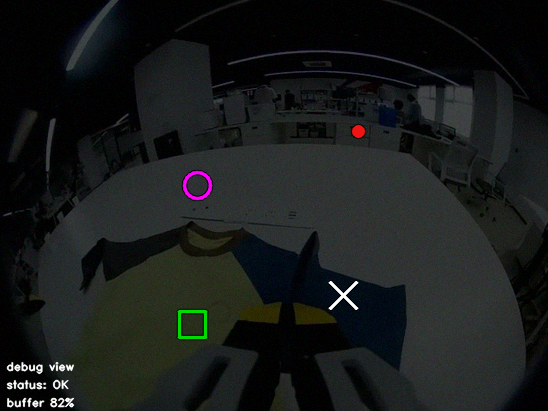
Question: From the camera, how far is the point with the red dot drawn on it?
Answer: about 1743 millimetres

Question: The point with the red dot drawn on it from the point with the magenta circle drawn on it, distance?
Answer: about 1887 millimetres

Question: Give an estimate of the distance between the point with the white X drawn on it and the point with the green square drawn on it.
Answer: about 178 millimetres

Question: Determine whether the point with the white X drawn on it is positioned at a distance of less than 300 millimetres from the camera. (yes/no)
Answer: yes

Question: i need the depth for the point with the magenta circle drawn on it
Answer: about 521 millimetres

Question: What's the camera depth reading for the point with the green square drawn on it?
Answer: about 171 millimetres

